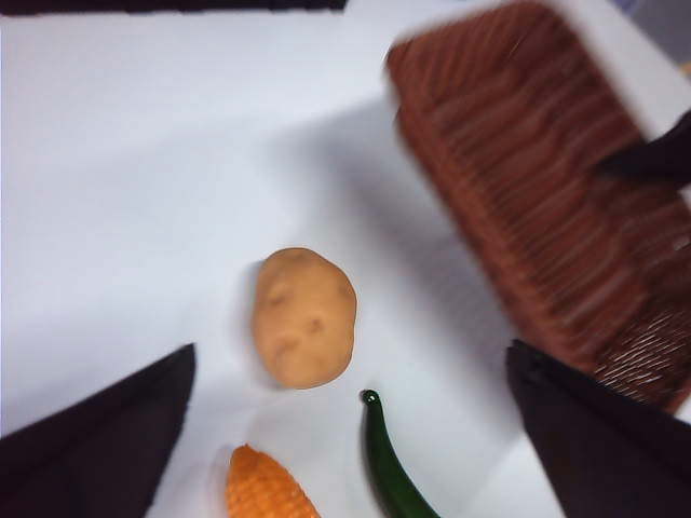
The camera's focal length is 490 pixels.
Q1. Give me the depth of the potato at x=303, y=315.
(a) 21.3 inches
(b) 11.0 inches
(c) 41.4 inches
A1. b

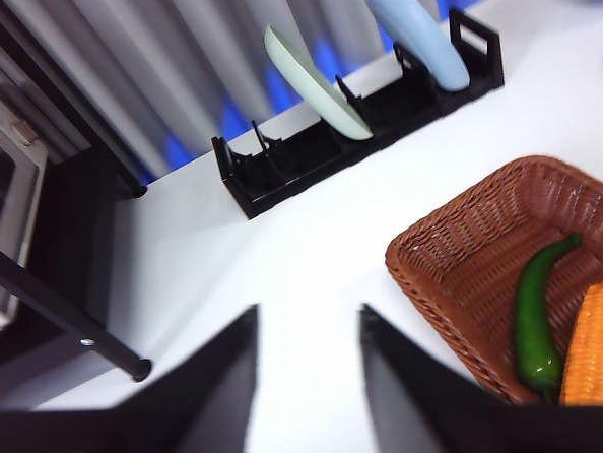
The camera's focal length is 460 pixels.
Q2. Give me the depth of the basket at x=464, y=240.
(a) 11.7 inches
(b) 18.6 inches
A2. b

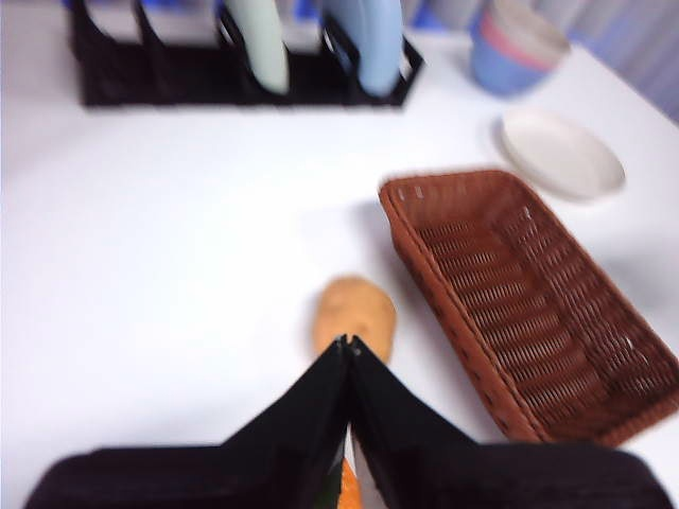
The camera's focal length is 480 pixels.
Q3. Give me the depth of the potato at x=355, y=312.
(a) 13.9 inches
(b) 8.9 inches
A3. a

